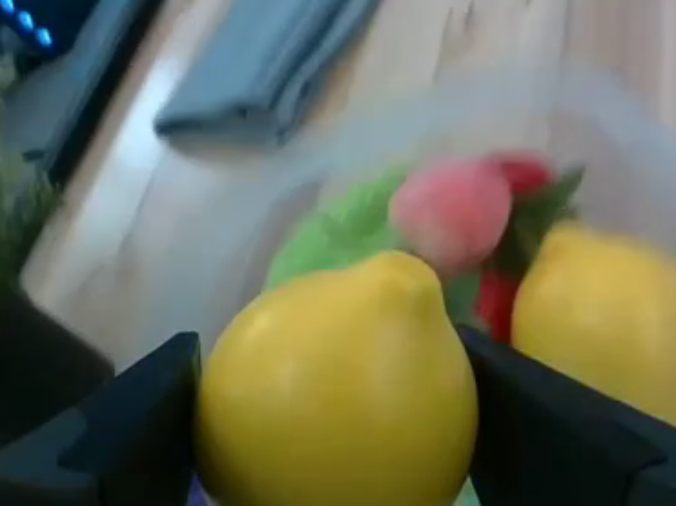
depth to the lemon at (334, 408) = 7.8 cm
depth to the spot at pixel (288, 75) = 30.6 cm
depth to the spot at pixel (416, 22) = 30.7 cm
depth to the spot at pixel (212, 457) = 8.4 cm
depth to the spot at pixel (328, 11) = 32.5 cm
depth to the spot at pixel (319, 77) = 31.4 cm
